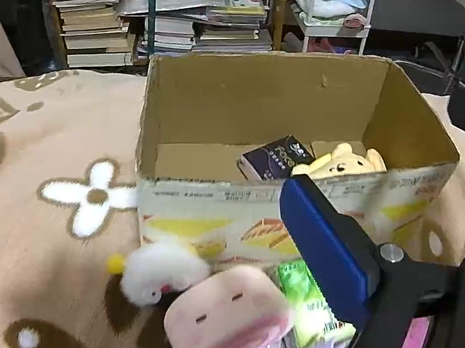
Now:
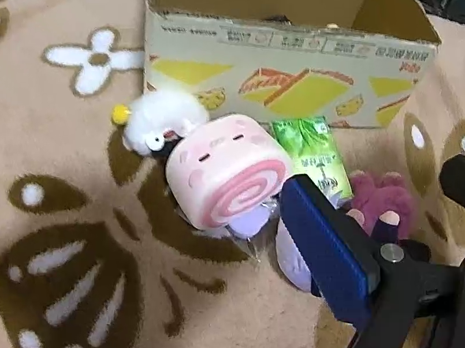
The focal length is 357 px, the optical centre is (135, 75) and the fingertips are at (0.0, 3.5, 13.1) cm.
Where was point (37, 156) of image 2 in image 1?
[33, 299]
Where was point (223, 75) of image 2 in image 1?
[223, 228]
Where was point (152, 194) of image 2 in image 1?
[151, 341]
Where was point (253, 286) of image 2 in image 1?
out of view
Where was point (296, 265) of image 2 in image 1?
out of view
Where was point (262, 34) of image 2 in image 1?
[263, 192]
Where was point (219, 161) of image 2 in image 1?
[216, 322]
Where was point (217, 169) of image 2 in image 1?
[215, 329]
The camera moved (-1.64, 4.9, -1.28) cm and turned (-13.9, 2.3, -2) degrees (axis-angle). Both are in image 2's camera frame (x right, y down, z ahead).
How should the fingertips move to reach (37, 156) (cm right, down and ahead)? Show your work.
Same point in image 1: (33, 299)
Lens distortion: too large to triangulate
Estimated depth: about 27.9 cm
Right of the camera: about -8.0 cm
Down from the camera: about 6.6 cm
From the fingertips = (right, down, depth) - fingertips = (-8.0, 6.6, 27.9) - (0.0, 3.5, 13.1) = (-8.0, 3.1, 14.8) cm
Would closing now pinch that exact spot? no
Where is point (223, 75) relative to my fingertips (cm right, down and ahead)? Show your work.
Same point in image 1: (223, 228)
Lens distortion: too large to triangulate
Estimated depth: about 25.3 cm
Right of the camera = (x - centre x) * depth / focal length = (223 - 135) * 25.3 / 357 = 6.2 cm
Down from the camera = (y - centre y) * depth / focal length = (75 - 75) * 25.3 / 357 = 0.0 cm
From the fingertips = (right, down, depth) - fingertips = (6.2, 0.0, 25.3) - (0.0, 3.5, 13.1) = (6.2, -3.5, 12.2) cm
Would closing now pinch that exact spot? no
